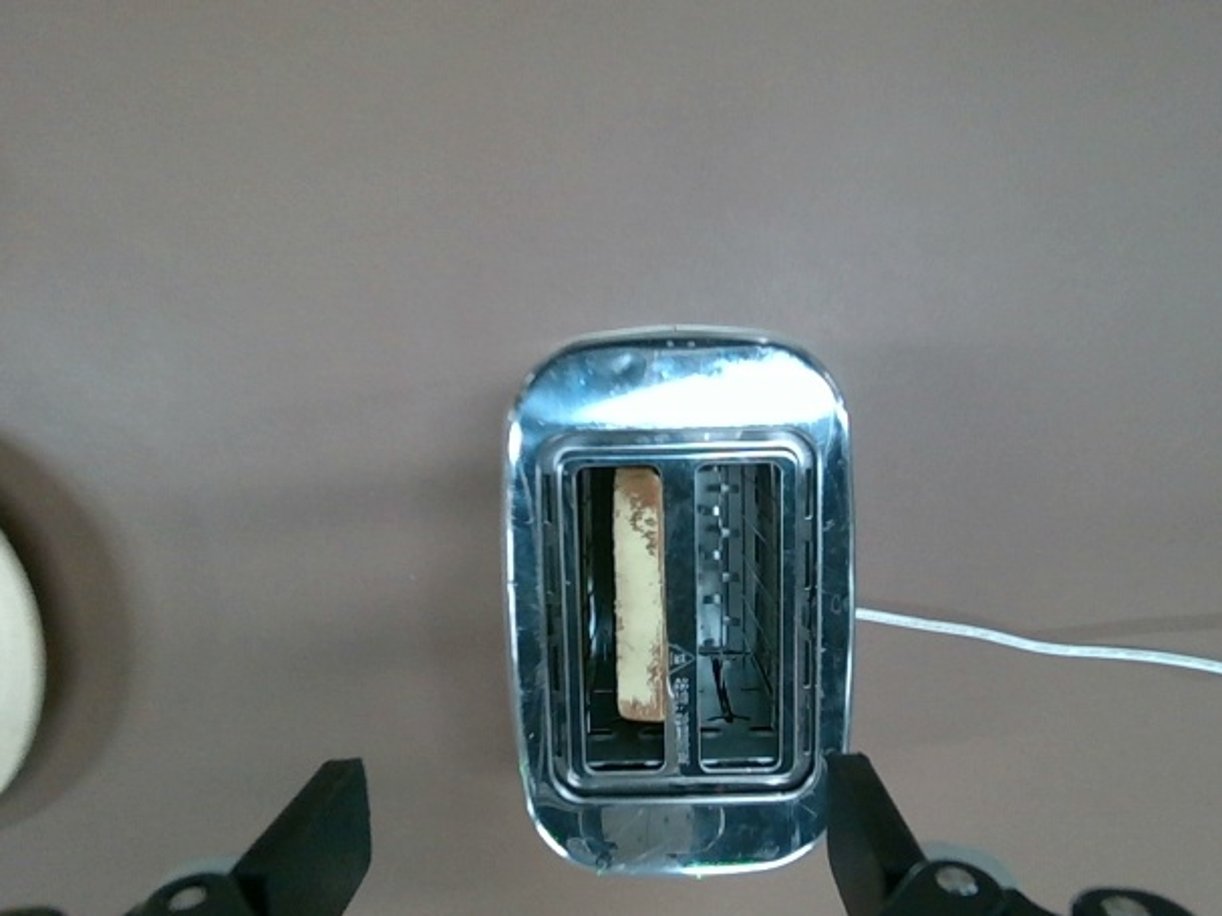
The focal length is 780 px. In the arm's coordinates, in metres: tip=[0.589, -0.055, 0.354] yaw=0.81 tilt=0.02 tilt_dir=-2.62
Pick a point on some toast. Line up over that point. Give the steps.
Toast: at (639, 596)
Spot straight below the gripper: (628, 581)
Gap right in the picture ≈ 0.004 m
Gap up in the picture ≈ -0.007 m
Picture right, in the arm's axes = (cos(yaw), sin(yaw)) = (cos(0.81), sin(0.81)) = (0.689, 0.724)
Picture up, in the arm's axes = (-sin(yaw), cos(yaw)) = (-0.724, 0.689)
Move = gap right · picture right + gap up · picture up = 0.004 · (0.689, 0.724) + (-0.007) · (-0.724, 0.689) = (0.008, -0.002) m
Goal = tip + move = (0.589, -0.055) + (0.008, -0.002) = (0.597, -0.057) m
Length of the move = √(0.008² + (-0.002)²) = 0.008 m
Lined up already (within 0.02 m)? 0.008 < 0.02, so yes
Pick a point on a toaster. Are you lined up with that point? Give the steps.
Toaster: at (679, 403)
Spot straight below the gripper: (628, 581)
Gap right in the picture ≈ 0.022 m
Gap up in the picture ≈ 0.075 m
Picture right, in the arm's axes = (cos(yaw), sin(yaw)) = (cos(0.81), sin(0.81)) = (0.689, 0.724)
Picture up, in the arm's axes = (-sin(yaw), cos(yaw)) = (-0.724, 0.689)
Move = gap right · picture right + gap up · picture up = 0.022 · (0.689, 0.724) + 0.075 · (-0.724, 0.689) = (-0.039, 0.068) m
Goal = tip + move = (0.589, -0.055) + (-0.039, 0.068) = (0.550, 0.013) m
Length of the move = √((-0.039)² + 0.068²) = 0.078 m
Lined up (within 0.02 m)? 0.078 ≥ 0.02, so no
